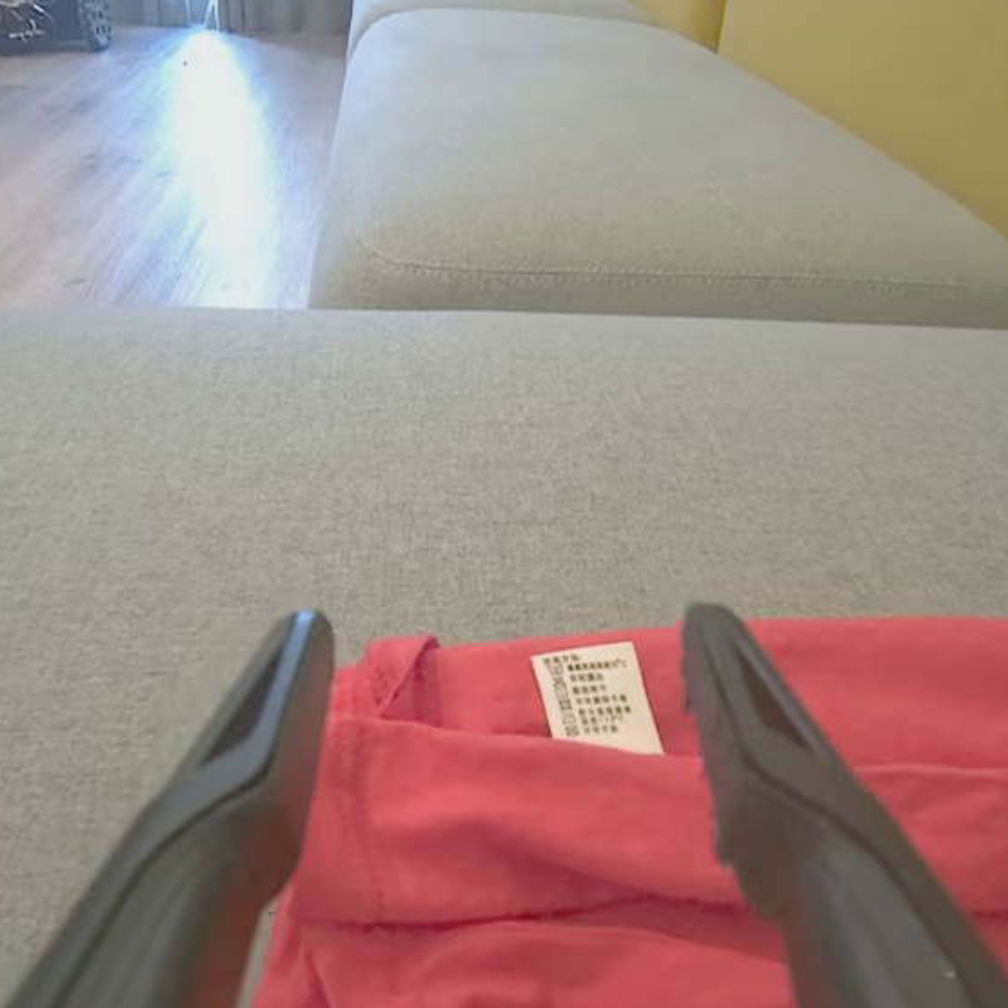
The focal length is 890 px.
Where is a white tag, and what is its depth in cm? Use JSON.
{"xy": [594, 689], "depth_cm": 20.9}
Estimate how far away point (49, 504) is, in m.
0.289
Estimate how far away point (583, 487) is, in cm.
30.2
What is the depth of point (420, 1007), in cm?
15.8
